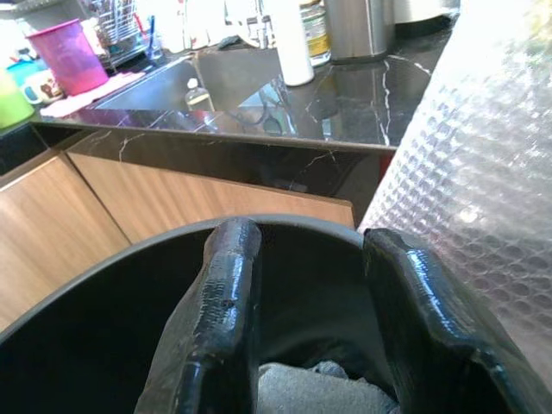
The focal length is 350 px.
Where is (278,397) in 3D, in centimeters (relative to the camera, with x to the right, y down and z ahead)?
(0.0, 15.6, 28.6)

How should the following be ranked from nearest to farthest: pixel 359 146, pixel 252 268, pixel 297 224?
pixel 252 268, pixel 297 224, pixel 359 146

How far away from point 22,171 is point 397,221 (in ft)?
3.47

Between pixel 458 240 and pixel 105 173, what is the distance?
37.22 inches

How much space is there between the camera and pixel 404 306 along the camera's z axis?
70mm

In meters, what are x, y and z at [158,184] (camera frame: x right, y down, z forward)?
(-0.290, -0.052, 0.851)

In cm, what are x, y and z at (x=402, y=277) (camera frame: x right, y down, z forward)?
(2.5, 1.5, 7.1)

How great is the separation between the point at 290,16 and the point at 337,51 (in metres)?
0.12

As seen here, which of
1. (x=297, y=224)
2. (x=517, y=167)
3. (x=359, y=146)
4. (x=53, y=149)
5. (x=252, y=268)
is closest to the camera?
(x=252, y=268)

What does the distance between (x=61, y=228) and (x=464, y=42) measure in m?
1.05

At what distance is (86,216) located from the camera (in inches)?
38.29

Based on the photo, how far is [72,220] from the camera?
3.158 feet

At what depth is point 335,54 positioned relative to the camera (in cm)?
64.8

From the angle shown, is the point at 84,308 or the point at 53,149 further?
the point at 53,149

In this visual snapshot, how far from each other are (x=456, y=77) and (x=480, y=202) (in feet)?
0.21

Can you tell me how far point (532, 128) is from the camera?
0.14 m

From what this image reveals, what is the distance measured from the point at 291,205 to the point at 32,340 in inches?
15.99

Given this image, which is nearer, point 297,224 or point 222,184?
point 297,224

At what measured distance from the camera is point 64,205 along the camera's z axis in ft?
3.15

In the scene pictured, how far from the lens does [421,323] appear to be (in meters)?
0.06

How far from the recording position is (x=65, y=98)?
3.283ft

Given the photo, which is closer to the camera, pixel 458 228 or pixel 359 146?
pixel 458 228

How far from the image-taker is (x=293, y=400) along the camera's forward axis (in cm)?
27.9
